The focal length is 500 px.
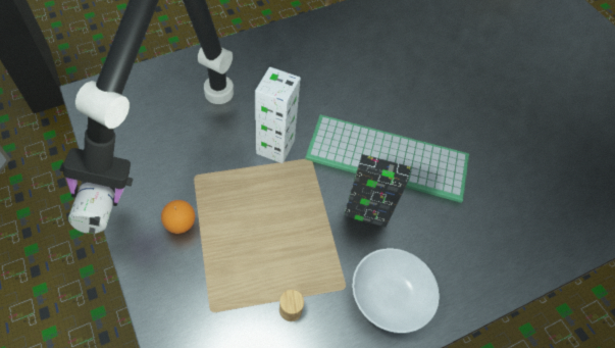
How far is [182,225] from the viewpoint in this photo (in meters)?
0.992

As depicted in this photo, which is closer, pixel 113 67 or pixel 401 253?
pixel 113 67

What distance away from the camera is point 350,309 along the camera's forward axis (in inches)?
38.63

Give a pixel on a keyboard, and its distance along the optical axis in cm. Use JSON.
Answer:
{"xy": [423, 157], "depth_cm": 116.2}

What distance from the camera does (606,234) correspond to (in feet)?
3.659

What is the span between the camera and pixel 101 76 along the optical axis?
29.63 inches

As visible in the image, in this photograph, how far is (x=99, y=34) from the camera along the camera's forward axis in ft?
8.193

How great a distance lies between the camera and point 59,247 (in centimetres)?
188.9

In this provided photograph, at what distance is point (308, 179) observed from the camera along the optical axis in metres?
1.128

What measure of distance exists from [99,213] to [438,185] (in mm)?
712

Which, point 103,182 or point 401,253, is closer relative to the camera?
point 103,182

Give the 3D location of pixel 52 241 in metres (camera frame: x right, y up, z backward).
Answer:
(-1.002, -0.265, -1.899)

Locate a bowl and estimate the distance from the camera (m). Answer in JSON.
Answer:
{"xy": [396, 290], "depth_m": 1.006}

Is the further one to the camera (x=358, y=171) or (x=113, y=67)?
(x=358, y=171)

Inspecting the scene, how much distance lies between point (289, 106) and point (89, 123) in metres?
0.381

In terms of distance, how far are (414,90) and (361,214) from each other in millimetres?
409

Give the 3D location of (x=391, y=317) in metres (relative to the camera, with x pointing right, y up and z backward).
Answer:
(0.160, -0.276, -0.974)

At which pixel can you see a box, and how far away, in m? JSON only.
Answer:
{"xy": [276, 113], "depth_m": 0.998}

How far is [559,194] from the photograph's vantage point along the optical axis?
1159mm

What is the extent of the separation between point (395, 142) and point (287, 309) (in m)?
0.483
